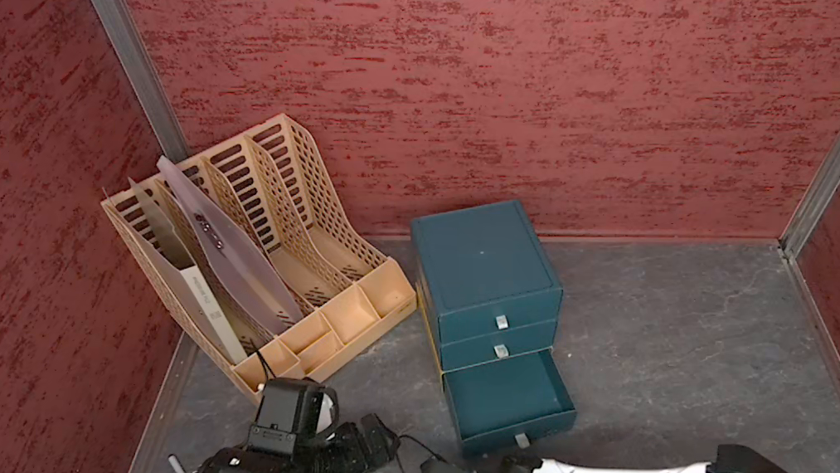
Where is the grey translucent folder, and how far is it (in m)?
(272, 302), 1.132 m
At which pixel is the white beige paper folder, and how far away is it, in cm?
(213, 305), 83.1 cm
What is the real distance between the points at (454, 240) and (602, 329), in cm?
34.9
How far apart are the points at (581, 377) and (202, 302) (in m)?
0.61
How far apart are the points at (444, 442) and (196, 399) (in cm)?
42.5
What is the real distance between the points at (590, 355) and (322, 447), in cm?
52.6
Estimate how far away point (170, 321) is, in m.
1.10
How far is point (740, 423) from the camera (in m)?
0.98
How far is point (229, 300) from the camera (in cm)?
85.6
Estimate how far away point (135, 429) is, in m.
0.99
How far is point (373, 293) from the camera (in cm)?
105.4
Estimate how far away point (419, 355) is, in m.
1.06
